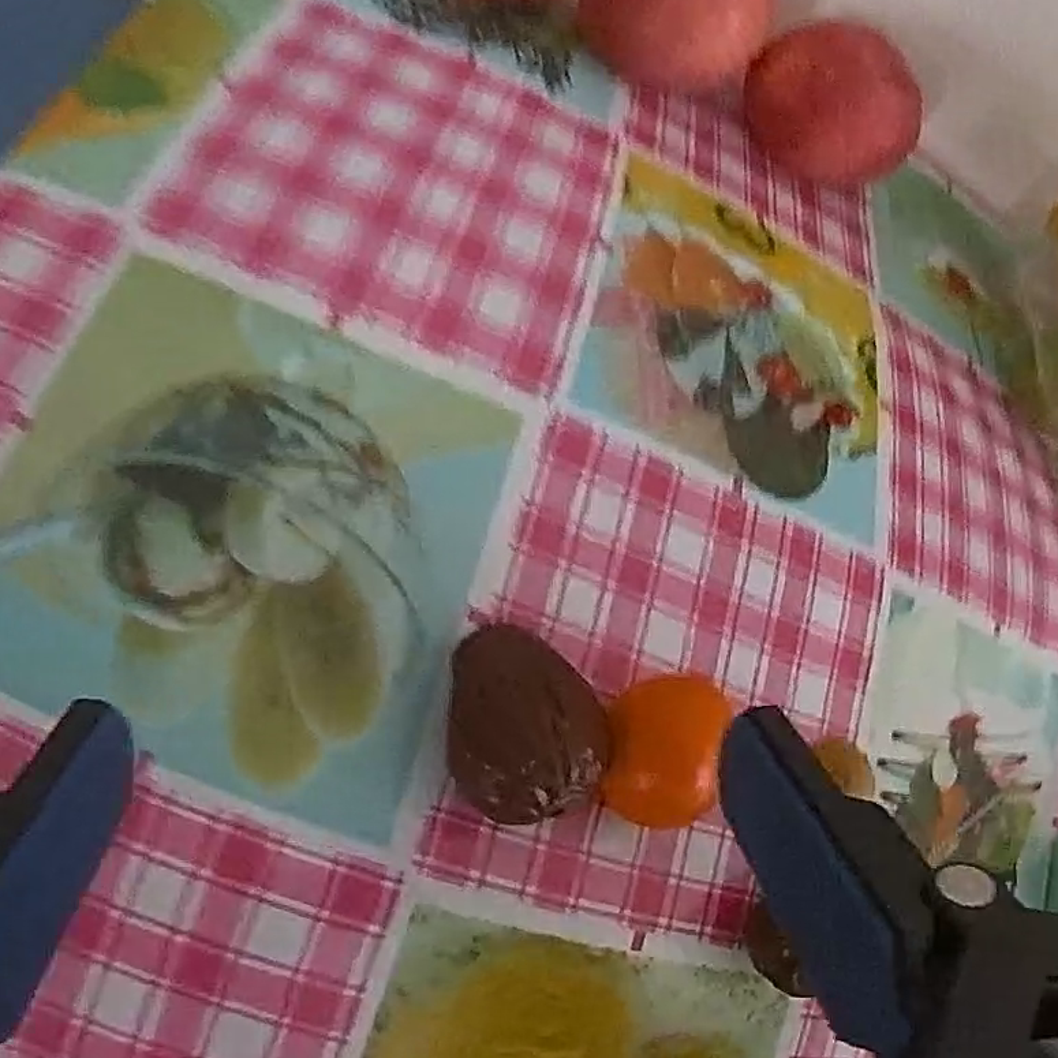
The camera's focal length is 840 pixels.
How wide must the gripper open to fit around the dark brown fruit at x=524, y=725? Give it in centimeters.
About 3.3 centimeters across.
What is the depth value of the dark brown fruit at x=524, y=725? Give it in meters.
Roughly 0.160 meters.
